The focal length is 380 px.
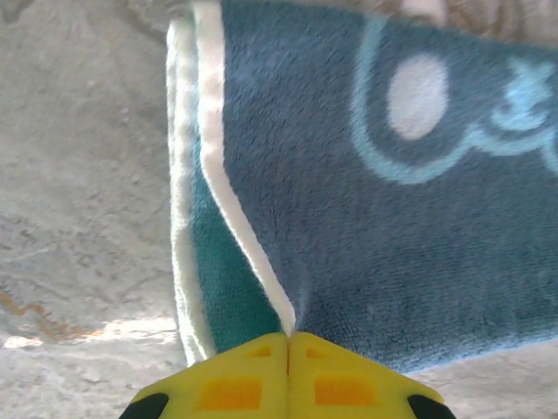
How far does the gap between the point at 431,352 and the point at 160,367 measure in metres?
0.100

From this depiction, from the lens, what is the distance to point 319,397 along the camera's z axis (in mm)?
69

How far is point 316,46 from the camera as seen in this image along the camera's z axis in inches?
4.59

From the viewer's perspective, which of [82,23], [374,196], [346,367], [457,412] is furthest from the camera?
[457,412]

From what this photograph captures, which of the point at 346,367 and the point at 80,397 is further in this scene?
the point at 80,397

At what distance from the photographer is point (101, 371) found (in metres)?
0.119

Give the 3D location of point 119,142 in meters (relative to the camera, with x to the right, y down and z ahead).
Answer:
(-0.046, -0.019, 0.110)

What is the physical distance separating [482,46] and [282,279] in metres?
0.110

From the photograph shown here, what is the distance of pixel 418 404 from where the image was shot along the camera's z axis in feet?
0.196

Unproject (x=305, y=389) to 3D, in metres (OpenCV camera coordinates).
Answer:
(0.005, 0.031, 0.066)

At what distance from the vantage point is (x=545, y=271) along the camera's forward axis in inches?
6.61

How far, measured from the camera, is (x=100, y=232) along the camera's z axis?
0.112 metres

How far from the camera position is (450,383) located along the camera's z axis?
0.188 metres

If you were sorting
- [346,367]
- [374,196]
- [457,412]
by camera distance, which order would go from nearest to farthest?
[346,367] < [374,196] < [457,412]

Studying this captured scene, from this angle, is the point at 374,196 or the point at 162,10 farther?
the point at 374,196

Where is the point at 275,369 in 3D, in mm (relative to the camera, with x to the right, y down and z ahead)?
(-1, 30, 72)

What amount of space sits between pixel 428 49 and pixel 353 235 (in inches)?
2.72

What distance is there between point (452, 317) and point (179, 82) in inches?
5.16

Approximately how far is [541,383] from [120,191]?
25.4cm

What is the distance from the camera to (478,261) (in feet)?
0.515

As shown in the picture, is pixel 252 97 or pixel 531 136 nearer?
pixel 252 97

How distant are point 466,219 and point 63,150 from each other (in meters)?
0.145

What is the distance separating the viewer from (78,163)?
0.349 feet
